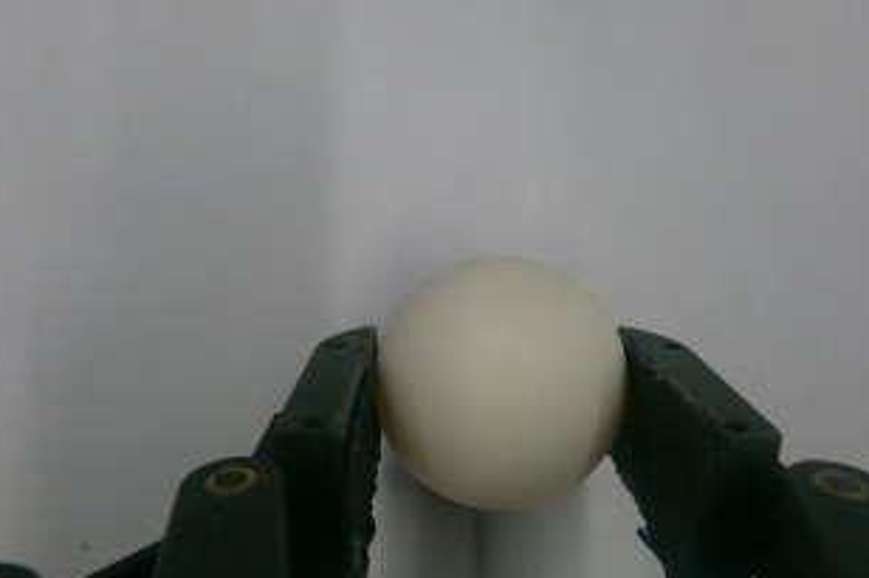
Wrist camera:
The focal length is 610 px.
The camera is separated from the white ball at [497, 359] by 7.5 cm.
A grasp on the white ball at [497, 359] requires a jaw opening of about 3.3 cm.
